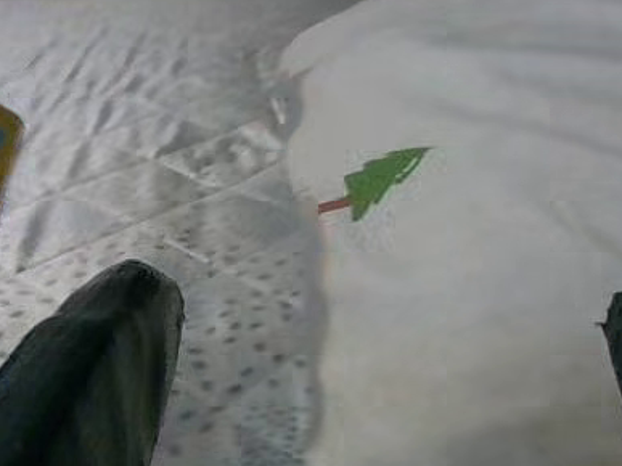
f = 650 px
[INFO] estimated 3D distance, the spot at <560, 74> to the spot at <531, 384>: 16 cm
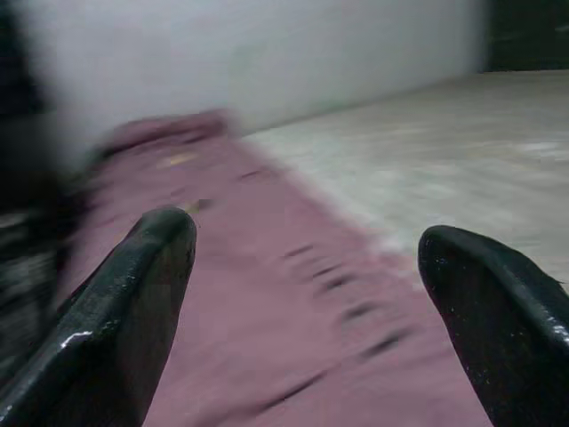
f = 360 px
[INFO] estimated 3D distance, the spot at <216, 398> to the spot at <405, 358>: 15 cm
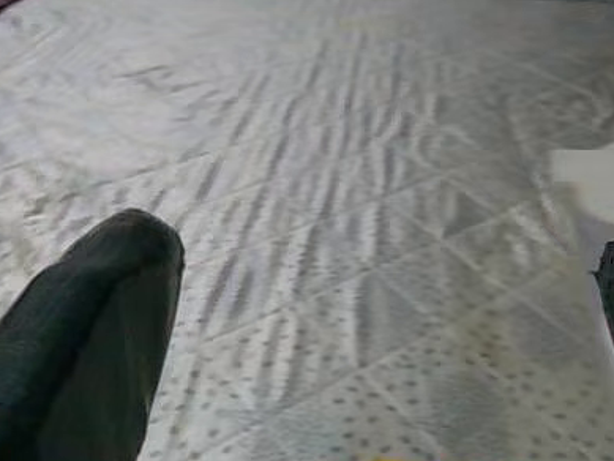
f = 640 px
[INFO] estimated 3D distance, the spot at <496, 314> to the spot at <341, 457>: 22 cm
